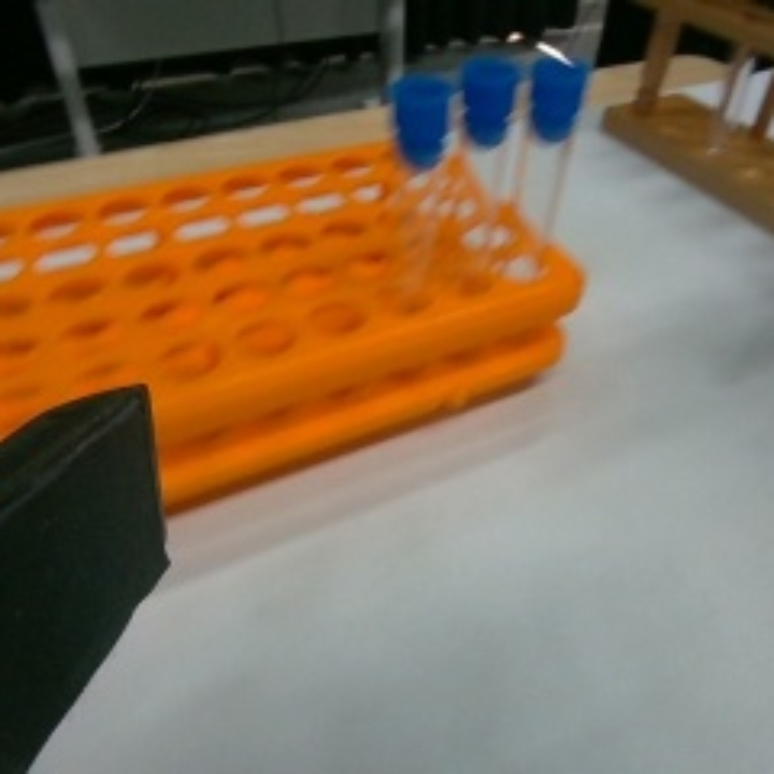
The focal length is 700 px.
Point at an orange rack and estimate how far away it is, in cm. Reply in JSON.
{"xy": [201, 285], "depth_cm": 22.2}
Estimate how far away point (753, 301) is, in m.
0.32
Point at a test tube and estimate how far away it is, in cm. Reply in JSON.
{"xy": [424, 91], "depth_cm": 17.4}
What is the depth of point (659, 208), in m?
0.38
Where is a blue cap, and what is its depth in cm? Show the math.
Location: (488, 75)
Opposite edges: (490, 59), (490, 146)
Apparent size = 146 - 59 = 87 px
Physical size ~ 2.2 cm
Distance from the camera = focal length * physical size / apparent size = 700 * 2.2 / 87 = 17.7 cm
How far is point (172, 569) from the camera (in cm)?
20.3
